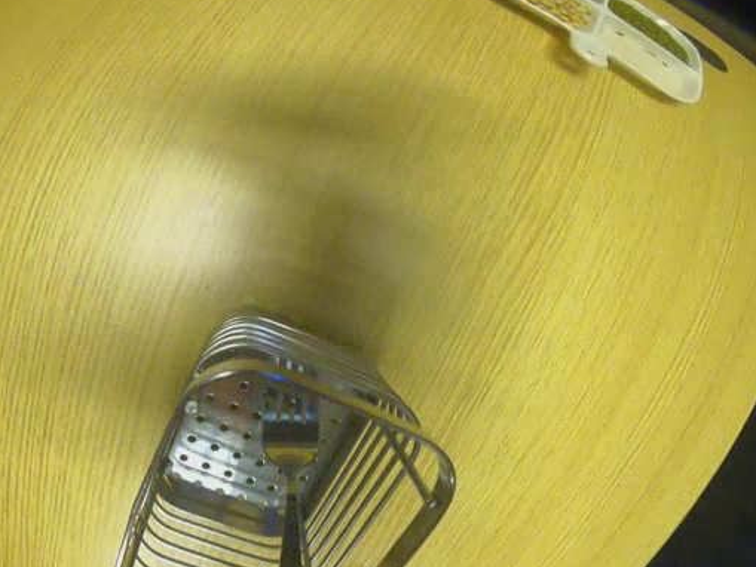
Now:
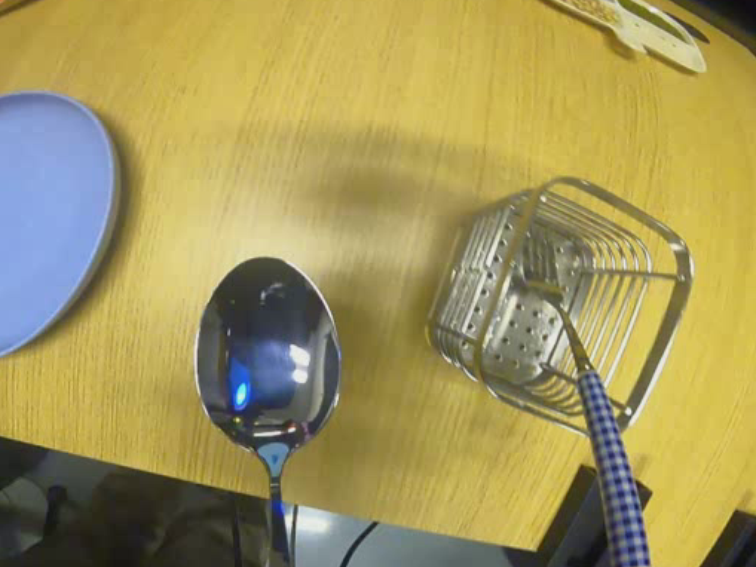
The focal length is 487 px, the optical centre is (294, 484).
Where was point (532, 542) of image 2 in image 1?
out of view
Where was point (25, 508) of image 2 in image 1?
out of view
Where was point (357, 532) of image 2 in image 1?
hidden
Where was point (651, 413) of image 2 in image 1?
[445, 537]
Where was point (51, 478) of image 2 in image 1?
out of view
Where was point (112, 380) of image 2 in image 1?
out of view
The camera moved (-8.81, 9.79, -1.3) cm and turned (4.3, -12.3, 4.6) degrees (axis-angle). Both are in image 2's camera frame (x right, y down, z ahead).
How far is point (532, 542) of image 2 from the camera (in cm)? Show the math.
Same point in image 1: out of view, so can't triangulate
Depth by eye ≈ 31.1 cm
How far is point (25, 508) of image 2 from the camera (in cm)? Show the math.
Same point in image 1: out of view, so can't triangulate
Depth by eye ≈ 121.9 cm
